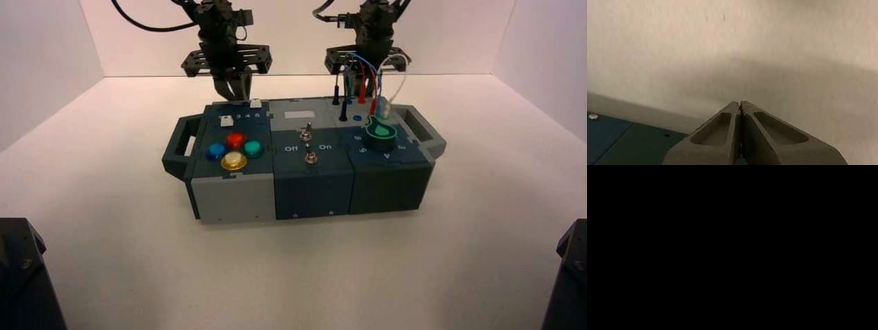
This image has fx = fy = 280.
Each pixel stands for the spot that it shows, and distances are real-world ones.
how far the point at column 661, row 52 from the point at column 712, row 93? 4.3 cm
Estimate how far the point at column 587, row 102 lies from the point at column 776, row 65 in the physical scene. 13.4 cm
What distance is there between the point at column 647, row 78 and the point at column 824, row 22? 12.2 cm
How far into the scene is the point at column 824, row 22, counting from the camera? 17.8 cm
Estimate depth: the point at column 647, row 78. 18.8 cm
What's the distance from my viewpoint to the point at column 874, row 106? 18.7 cm
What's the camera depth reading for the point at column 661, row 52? 18.5 cm
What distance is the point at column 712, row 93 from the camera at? 18.8 cm
